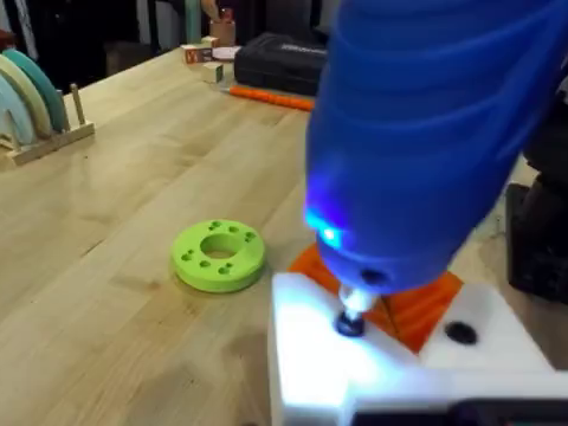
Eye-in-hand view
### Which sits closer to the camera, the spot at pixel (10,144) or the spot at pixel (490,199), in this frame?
The spot at pixel (490,199)

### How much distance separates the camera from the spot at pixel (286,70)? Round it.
Approximately 78 centimetres

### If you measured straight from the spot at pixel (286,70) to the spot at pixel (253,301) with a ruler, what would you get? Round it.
Approximately 52 centimetres

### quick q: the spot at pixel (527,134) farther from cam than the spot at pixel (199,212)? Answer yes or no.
No

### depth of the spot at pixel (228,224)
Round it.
Approximately 43 centimetres

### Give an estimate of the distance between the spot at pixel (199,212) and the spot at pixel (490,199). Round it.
Approximately 42 centimetres

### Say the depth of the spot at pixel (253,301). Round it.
Approximately 38 centimetres

